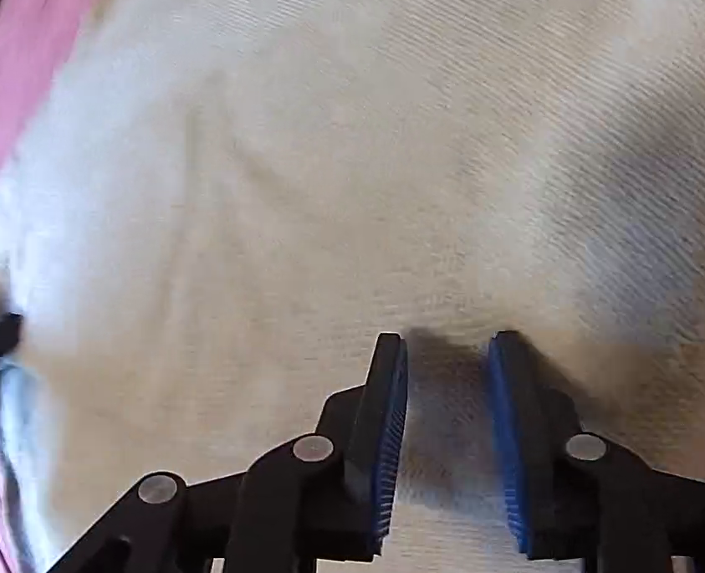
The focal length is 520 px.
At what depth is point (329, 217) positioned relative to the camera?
15.4cm

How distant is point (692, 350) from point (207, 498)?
0.100 meters

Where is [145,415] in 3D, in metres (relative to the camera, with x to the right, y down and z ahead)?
(-0.091, 0.057, 0.208)

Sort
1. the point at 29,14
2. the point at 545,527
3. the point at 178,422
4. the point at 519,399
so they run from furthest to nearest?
the point at 29,14 → the point at 178,422 → the point at 519,399 → the point at 545,527

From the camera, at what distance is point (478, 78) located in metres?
0.126

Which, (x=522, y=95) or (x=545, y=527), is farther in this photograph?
(x=522, y=95)

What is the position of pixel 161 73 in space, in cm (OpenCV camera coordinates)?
(-9.7, -9.9, 22.4)

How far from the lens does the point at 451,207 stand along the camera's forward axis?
5.12 inches

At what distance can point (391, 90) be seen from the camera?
0.469 feet

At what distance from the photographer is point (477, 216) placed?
12.6cm

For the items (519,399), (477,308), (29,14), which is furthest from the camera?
(29,14)

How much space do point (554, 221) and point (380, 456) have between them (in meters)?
0.068

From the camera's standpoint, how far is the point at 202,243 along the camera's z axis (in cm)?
18.8

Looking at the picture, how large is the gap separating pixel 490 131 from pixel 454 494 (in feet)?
0.318

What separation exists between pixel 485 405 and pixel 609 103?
0.079 metres

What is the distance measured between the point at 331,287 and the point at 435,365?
40 millimetres

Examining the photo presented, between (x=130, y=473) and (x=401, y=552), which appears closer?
(x=401, y=552)

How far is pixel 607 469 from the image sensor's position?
69 mm

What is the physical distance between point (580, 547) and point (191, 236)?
0.170 meters

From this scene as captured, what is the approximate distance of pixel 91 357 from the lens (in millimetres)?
243

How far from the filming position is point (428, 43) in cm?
13.7

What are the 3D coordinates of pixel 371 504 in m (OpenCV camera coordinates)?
(0.002, 0.033, 0.074)

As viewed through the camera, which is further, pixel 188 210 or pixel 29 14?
pixel 29 14
